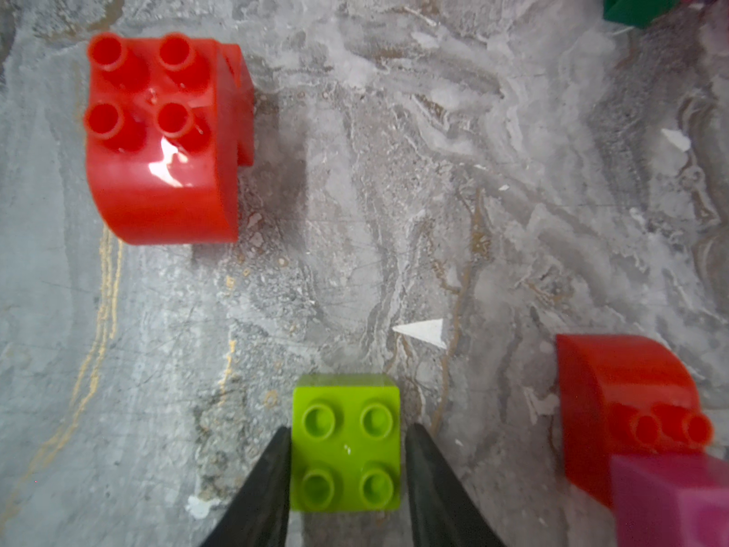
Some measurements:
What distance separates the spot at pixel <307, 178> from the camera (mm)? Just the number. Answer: 115
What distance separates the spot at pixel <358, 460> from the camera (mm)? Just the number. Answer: 89
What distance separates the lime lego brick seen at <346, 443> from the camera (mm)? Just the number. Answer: 89
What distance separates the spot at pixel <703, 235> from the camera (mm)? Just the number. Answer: 128
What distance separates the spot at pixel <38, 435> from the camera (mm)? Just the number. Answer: 98
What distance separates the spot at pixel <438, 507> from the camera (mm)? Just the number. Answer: 66
